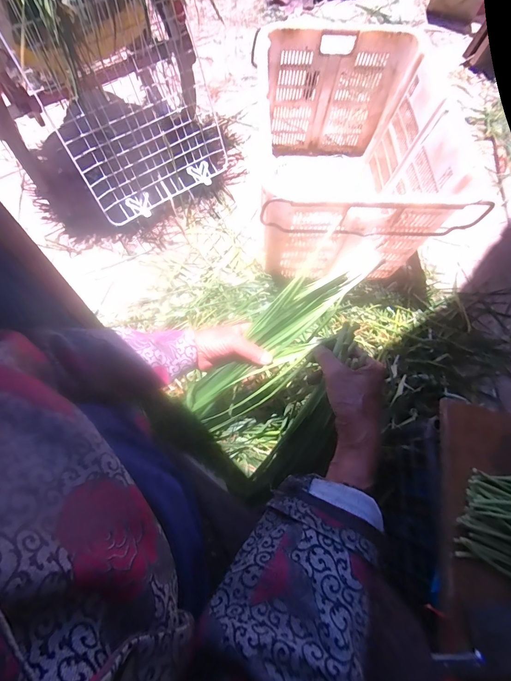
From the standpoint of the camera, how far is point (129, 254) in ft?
3.316

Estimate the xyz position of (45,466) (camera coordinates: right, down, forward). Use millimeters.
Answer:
(-135, 80, 192)

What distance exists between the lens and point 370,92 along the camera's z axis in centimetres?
112.6

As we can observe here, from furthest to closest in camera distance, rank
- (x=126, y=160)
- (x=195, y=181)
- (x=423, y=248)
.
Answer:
(x=423, y=248) → (x=195, y=181) → (x=126, y=160)

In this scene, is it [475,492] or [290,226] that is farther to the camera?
[290,226]

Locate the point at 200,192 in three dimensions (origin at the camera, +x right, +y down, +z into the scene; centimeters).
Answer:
(-21.0, -54.0, 112.3)

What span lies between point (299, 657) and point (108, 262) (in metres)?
1.033

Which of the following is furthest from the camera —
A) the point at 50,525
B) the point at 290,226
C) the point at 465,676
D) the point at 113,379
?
the point at 290,226

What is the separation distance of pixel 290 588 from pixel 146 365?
28.4 centimetres

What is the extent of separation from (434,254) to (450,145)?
1.204ft

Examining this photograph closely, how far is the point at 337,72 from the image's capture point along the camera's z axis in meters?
1.061

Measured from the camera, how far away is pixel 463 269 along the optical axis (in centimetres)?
112.4

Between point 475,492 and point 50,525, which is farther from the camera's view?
point 475,492

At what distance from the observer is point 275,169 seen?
4.061 ft

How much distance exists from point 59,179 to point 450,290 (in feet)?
4.591

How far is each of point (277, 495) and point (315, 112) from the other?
1.307 meters

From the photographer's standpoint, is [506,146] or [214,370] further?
[506,146]

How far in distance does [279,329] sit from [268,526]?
241 mm

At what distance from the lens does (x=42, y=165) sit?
113.7cm

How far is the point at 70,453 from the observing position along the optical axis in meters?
0.208

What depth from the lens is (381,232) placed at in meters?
0.791

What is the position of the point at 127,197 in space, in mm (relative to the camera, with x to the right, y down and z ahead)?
(-391, -430, 910)

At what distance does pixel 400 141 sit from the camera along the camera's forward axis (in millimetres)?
1142
